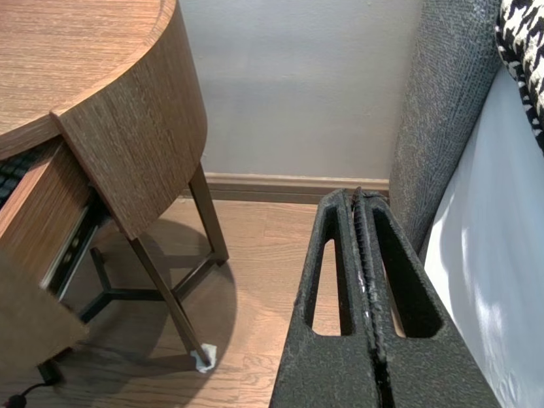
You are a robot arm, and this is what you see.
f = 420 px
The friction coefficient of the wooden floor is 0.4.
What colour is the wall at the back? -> The wall is a light grey.
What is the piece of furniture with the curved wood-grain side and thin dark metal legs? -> It looks like a small wooden nightstand or side table with a drawer.
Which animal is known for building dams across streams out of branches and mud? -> Beavers are known for building dams out of branches and mud.
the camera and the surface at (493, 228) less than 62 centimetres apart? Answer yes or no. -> Yes
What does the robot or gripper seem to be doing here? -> It's hard to say for sure, but it may be opening or closing the drawer, which is pulled out while the gripper holds nothing visible.
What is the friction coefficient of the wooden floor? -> The friction coefficient of the wooden floor is 0.4.
